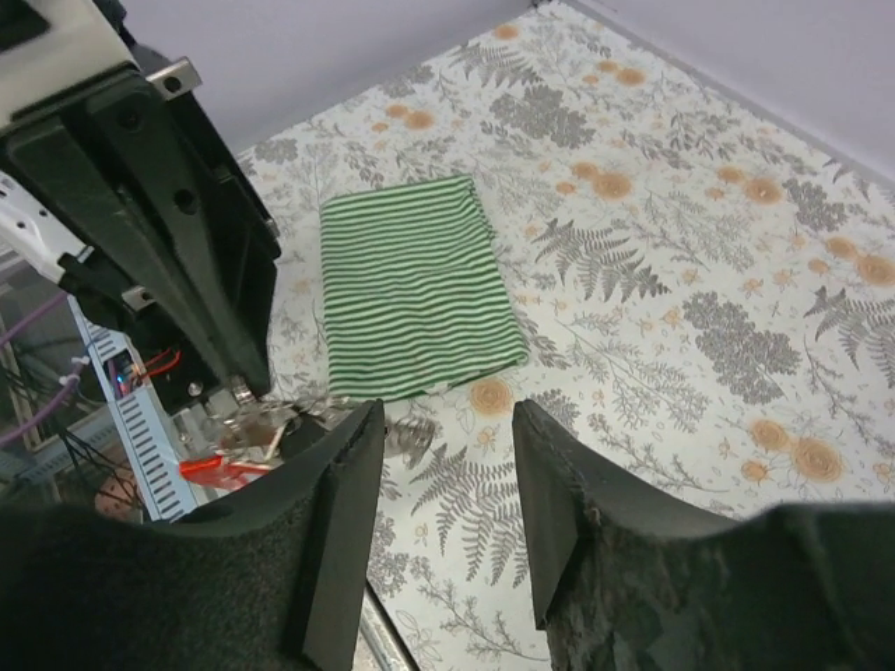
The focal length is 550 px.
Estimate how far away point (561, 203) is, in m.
0.646
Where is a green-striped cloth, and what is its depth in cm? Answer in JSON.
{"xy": [421, 320], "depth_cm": 56.4}
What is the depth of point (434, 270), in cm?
59.5
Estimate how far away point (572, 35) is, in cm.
82.5
